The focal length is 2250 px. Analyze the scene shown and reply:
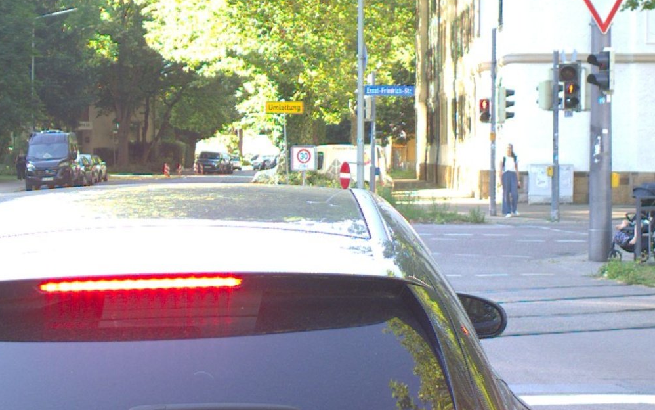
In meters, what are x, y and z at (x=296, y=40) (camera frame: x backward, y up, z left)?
(-64.35, 4.68, 0.88)

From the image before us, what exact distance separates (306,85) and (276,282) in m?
63.4

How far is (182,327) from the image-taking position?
4126 millimetres

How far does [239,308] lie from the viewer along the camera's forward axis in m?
4.21

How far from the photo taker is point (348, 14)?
67043 millimetres

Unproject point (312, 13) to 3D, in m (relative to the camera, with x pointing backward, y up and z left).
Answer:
(-74.98, 6.33, 0.48)

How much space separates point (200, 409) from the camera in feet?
12.6

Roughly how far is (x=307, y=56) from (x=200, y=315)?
58.7m

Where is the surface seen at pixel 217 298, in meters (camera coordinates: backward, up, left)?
(-4.14, -0.17, 0.20)

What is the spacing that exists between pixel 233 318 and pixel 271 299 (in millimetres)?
105

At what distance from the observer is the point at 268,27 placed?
7491 cm

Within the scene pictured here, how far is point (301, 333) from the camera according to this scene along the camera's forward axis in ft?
13.4

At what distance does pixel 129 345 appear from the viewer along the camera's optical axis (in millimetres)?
4041

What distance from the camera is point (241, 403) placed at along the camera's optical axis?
3.85m

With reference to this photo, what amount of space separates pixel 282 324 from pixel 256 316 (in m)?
0.11

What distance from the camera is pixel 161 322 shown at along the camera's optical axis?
4.10 metres
